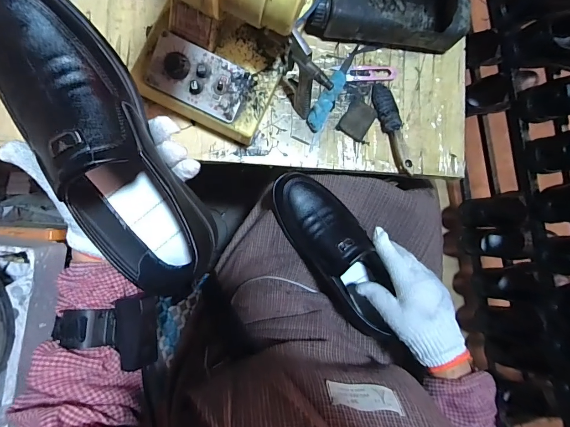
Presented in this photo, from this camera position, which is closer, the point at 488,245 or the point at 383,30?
the point at 383,30

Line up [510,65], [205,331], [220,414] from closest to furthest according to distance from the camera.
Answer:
[220,414] < [205,331] < [510,65]

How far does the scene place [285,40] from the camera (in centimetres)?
41.1

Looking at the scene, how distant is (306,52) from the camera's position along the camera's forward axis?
398 mm

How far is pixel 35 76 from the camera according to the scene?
238mm

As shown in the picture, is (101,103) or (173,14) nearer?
(101,103)

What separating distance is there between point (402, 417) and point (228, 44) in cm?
45.0

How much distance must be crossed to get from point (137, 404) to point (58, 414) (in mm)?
78

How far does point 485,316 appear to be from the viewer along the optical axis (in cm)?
93.1

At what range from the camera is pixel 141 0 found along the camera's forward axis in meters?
0.47

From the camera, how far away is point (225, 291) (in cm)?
47.9

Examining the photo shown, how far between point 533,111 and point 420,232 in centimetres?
41.0

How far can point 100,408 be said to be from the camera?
300mm

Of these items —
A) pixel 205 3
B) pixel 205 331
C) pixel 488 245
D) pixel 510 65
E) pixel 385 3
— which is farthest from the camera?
pixel 488 245

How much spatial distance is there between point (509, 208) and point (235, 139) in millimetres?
805

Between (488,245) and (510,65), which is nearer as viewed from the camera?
(510,65)

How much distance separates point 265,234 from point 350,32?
1.048 feet

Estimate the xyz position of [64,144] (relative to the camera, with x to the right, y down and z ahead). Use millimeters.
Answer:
(-146, -45, 221)

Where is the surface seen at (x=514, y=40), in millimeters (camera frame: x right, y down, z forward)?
(476, -360, 695)

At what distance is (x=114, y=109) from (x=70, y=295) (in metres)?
0.19

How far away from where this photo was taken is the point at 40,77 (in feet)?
0.78

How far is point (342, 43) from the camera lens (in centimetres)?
51.6

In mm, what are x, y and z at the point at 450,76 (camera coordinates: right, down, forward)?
(262, -217, 529)
